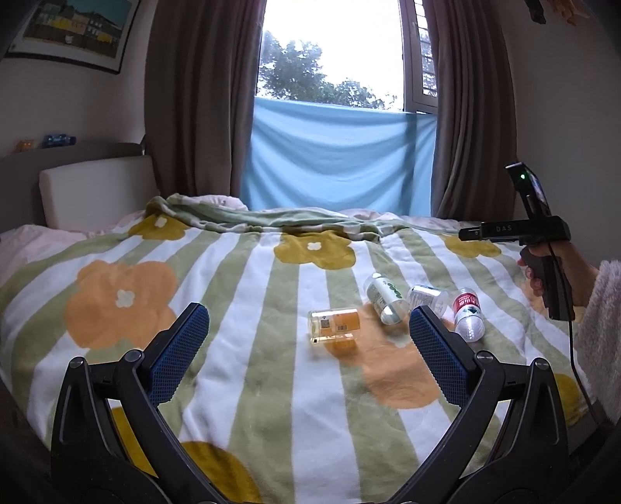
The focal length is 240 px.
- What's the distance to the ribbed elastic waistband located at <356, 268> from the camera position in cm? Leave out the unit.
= Can't see any ribbed elastic waistband.
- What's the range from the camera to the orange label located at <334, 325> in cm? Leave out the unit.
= 38.0
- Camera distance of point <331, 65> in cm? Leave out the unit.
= 104.7
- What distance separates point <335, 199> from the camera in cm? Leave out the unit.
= 128.8
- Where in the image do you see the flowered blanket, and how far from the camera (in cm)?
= <240, 294>, 48.7 centimeters
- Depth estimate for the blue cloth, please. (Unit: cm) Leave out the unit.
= 121.6
